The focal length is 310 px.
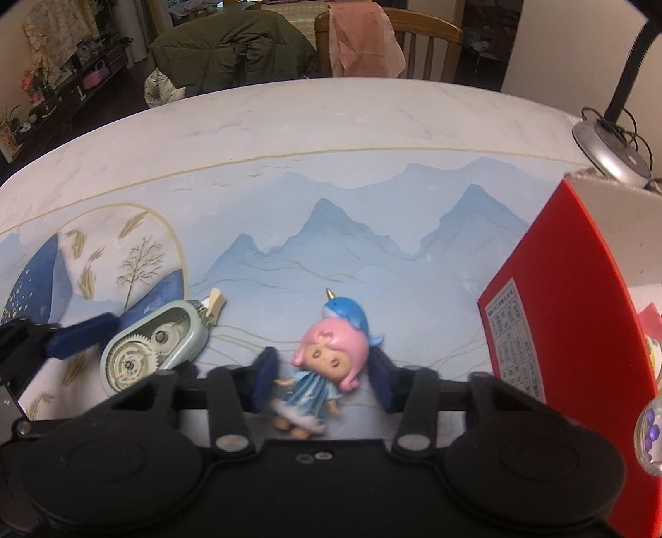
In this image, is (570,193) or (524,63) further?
(524,63)

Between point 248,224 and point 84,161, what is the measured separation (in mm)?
306

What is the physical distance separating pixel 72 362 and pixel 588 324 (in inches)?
11.82

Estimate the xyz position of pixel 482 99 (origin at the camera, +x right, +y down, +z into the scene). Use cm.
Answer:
(22.2, -25.8, 33.8)

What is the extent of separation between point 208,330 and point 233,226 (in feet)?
0.28

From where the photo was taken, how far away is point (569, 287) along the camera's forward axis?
0.314 feet

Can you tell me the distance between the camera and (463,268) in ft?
0.65

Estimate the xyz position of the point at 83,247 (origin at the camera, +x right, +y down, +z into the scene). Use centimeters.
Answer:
(-22.3, -3.3, 21.9)

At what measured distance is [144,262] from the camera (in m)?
0.21

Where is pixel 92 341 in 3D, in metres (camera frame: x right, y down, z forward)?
(-0.142, 0.036, 0.146)

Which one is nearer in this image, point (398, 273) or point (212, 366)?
point (212, 366)

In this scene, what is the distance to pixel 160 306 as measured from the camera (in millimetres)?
189

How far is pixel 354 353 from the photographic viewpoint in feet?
0.43

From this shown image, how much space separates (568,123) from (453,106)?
0.24 m

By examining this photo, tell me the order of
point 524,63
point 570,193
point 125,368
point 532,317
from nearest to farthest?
1. point 570,193
2. point 532,317
3. point 125,368
4. point 524,63

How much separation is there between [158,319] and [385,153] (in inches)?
9.09

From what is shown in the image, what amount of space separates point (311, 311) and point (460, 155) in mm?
215

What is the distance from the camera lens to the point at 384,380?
10.6 cm

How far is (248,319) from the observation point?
18.3cm

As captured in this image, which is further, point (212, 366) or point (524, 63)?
point (524, 63)

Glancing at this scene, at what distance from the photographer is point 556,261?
103mm

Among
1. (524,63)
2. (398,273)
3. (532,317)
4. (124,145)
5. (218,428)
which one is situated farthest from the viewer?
(524,63)

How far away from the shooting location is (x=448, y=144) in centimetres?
27.3
